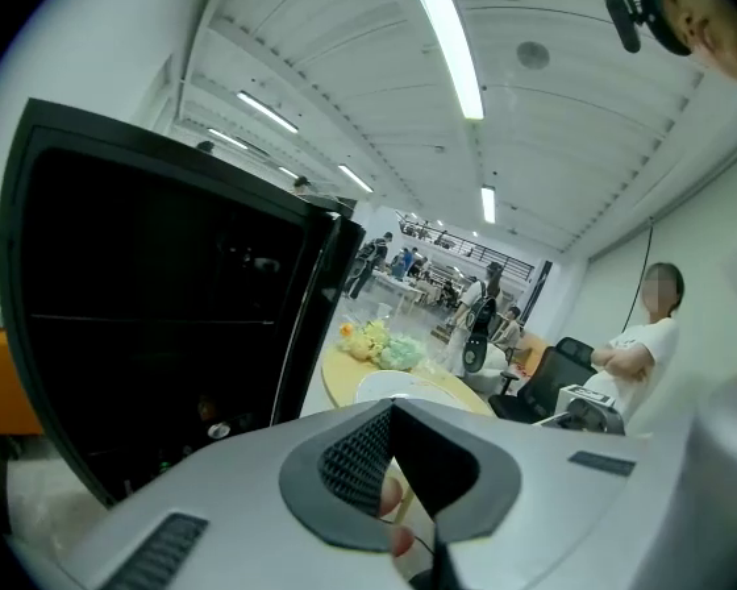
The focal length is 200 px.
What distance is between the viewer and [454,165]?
8.586ft

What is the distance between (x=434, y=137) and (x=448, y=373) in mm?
2929

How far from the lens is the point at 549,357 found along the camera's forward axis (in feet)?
4.314

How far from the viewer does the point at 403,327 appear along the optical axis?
11.785 feet

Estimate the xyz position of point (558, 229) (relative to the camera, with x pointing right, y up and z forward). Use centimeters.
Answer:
(326.2, 118.8, 248.9)

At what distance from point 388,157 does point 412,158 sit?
0.513m

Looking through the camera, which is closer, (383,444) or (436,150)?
(383,444)

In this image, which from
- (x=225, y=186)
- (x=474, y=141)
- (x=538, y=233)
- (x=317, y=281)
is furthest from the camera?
(x=538, y=233)

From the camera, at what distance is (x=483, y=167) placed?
90.96 inches

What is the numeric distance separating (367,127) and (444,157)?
1.275m

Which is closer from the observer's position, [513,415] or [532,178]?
[513,415]

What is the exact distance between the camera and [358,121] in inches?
100.39

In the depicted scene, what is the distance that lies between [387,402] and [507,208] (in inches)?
160.65

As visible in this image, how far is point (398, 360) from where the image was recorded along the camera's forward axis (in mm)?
580

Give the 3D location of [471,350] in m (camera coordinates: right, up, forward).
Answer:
(1.100, -0.601, 1.909)

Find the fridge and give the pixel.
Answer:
[152,298]

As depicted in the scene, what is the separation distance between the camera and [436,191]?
3.749 m

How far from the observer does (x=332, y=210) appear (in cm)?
26.2
